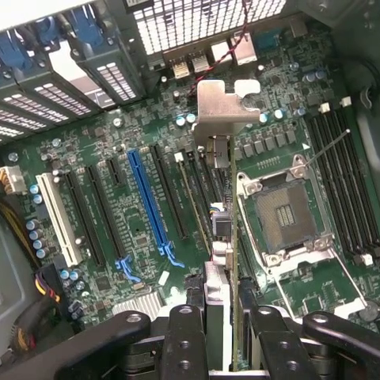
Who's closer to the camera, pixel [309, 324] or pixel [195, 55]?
Pixel [309, 324].
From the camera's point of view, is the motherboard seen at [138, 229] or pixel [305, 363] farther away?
The motherboard seen at [138, 229].
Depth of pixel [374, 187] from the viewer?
Approximately 28.9 cm.
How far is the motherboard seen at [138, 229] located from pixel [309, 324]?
Approximately 21.0 cm.
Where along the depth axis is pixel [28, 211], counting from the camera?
Approximately 28.9 cm.
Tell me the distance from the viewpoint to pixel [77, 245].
Approximately 28.7 cm.
